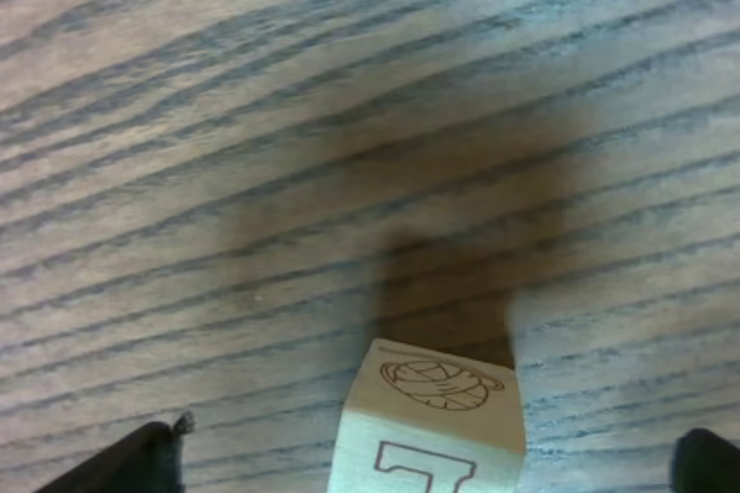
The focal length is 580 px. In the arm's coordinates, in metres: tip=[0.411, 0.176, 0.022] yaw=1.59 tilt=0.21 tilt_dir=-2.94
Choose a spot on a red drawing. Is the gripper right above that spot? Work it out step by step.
Red drawing: pixel (449, 470)
Where the gripper would land: (440, 456)
Gap right in the image ~ 0.002 m
Gap up in the image ~ 0.001 m
Image right, in the arm's axes = (cos(yaw), sin(yaw)) = (cos(1.59), sin(1.59)) = (-0.019, 1.000)
Image up, in the arm's axes = (-sin(yaw), cos(yaw)) = (-1.000, -0.019)
Move = gap right * image right + gap up * image up = 0.002 * (-0.019, 1.000) + 0.001 * (-1.000, -0.019) = (-0.001, 0.002) m
Target = tip + move = (0.411, 0.176) + (-0.001, 0.002) = (0.410, 0.178) m
Length of the move = sqrt((-0.001)**2 + 0.002**2) = 0.002 m
Lined up (within 0.02 m)? 0.002 < 0.02, so yes
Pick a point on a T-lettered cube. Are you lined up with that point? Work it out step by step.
T-lettered cube: pixel (433, 440)
Where the gripper would land: (440, 456)
Gap right in the image ~ -0.001 m
Gap up in the image ~ 0.006 m
Image right, in the arm's axes = (cos(yaw), sin(yaw)) = (cos(1.59), sin(1.59)) = (-0.019, 1.000)
Image up, in the arm's axes = (-sin(yaw), cos(yaw)) = (-1.000, -0.019)
Move = gap right * image right + gap up * image up = -0.001 * (-0.019, 1.000) + 0.006 * (-1.000, -0.019) = (-0.006, -0.001) m
Target = tip + move = (0.411, 0.176) + (-0.006, -0.001) = (0.405, 0.175) m
Length of the move = sqrt((-0.006)**2 + (-0.001)**2) = 0.006 m
Lined up (within 0.02 m)? 0.006 < 0.02, so yes
